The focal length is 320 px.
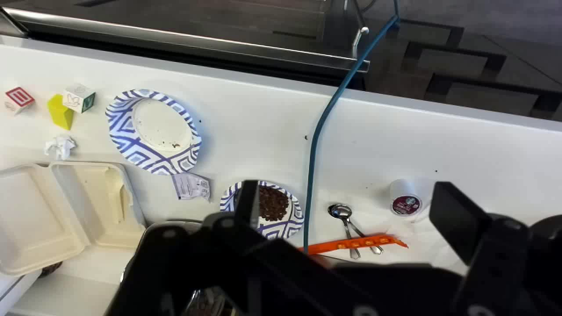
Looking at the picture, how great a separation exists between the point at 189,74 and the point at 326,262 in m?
0.437

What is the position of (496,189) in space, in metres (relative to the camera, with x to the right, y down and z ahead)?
(0.337, 0.048, 0.512)

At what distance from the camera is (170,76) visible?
1.583 ft

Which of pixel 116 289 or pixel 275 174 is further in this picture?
pixel 116 289

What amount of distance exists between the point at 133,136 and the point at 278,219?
292mm

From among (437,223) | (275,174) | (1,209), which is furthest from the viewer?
(1,209)

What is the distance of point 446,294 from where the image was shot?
0.278 ft

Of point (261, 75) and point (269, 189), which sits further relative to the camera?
point (269, 189)

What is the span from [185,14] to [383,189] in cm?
47.3

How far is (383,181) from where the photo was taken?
1.748 feet

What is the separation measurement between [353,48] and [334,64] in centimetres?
4.8

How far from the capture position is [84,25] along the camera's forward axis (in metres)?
0.510

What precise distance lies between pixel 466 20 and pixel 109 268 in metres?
1.352

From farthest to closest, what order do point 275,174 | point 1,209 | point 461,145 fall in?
point 1,209
point 275,174
point 461,145

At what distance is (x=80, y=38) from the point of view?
525 mm

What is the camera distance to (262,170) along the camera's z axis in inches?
21.94

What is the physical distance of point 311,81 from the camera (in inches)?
20.09

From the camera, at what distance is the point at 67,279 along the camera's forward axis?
0.808 metres

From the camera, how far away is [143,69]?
482 mm

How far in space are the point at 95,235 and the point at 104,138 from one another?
0.243 metres

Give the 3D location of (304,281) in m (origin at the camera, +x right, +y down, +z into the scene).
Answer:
(0.005, 0.031, 0.081)

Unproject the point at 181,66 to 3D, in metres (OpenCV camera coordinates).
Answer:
(-0.156, -0.141, 0.494)

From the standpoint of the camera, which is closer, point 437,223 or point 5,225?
point 437,223
